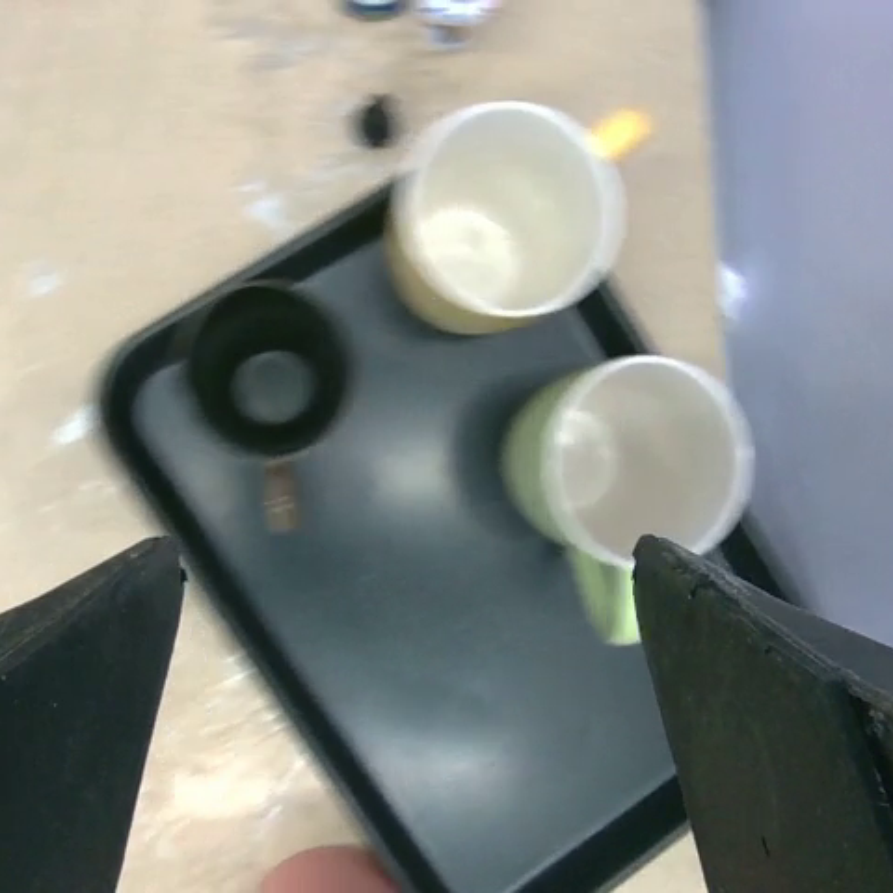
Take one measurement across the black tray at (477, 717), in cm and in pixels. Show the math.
True size ~ 34.1 cm
Opposite edges: (281, 248), (669, 836)
Size in pixels = sqrt((669 - 281)**2 + (836 - 248)**2) = 704 px
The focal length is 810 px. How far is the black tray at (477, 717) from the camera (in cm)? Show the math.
Depth = focal length * true size / size in pixels = 810 * 34.1 / 704 = 39.2 cm
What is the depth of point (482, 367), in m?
0.40
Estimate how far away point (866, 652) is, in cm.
9.1
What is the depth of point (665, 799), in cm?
41.1
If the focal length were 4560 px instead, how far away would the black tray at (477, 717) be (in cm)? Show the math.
Depth = focal length * true size / size in pixels = 4560 * 34.1 / 704 = 220.9 cm
